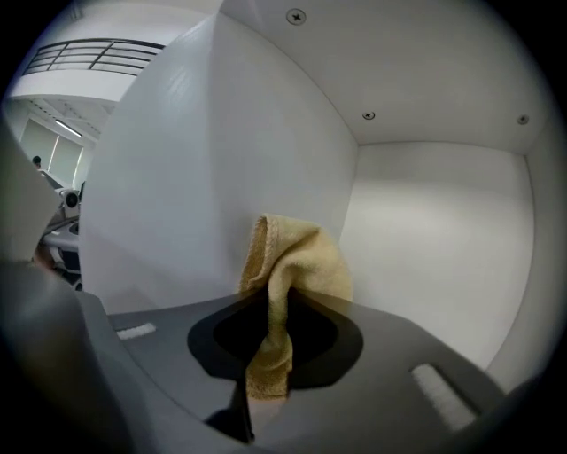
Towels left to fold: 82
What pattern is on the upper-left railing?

The railing has dark horizontal bars crossed by a few uprights.

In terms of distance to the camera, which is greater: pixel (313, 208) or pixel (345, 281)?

pixel (313, 208)

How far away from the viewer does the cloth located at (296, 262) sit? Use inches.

~3.8 inches

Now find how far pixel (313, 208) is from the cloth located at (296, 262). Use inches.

~2.5 inches

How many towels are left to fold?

82 towels

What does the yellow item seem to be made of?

Soft terry-like fabric

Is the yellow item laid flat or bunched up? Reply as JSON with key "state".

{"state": "bunched up"}

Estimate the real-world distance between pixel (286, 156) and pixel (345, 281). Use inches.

~4.5 inches

